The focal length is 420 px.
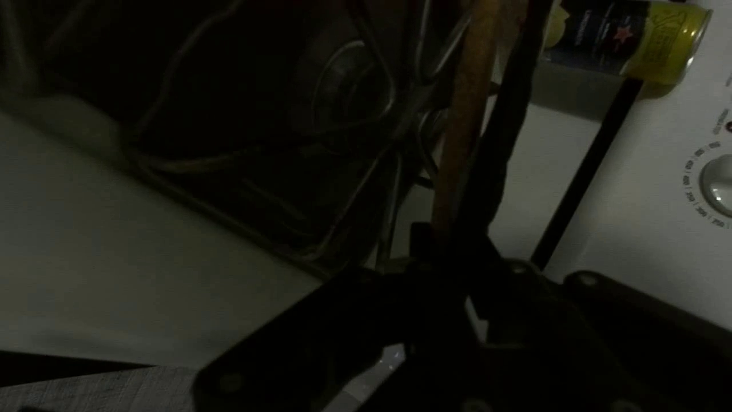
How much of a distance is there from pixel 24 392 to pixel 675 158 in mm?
539

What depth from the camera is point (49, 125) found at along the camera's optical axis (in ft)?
0.439

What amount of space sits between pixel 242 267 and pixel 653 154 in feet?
1.059

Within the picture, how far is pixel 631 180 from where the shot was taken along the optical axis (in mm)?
337

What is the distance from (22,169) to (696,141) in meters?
0.412

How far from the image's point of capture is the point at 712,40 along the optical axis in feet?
1.113

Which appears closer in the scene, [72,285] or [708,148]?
[72,285]

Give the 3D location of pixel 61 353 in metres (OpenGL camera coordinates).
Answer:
(-0.120, -0.057, -0.164)

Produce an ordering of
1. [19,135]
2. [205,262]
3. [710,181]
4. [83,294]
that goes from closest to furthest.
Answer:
[19,135]
[83,294]
[205,262]
[710,181]

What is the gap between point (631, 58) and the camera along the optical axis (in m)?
0.310

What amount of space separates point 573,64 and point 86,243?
13.85 inches

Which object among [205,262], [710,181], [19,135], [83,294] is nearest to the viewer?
[19,135]

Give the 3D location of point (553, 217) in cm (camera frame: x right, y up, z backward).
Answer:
(16.3, -0.8, -36.9)

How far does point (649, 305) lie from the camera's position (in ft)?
0.356

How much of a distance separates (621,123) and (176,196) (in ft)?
1.158

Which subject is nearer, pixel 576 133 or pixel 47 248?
pixel 47 248

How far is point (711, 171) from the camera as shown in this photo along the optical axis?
316mm

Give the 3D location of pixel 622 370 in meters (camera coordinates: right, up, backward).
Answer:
(0.047, -0.030, -0.078)

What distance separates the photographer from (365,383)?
13.48 inches

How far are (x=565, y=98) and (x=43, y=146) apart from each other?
390mm

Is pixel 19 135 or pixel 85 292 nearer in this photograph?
pixel 19 135

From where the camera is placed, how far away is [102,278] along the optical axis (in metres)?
0.165

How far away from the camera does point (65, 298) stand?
15.7cm
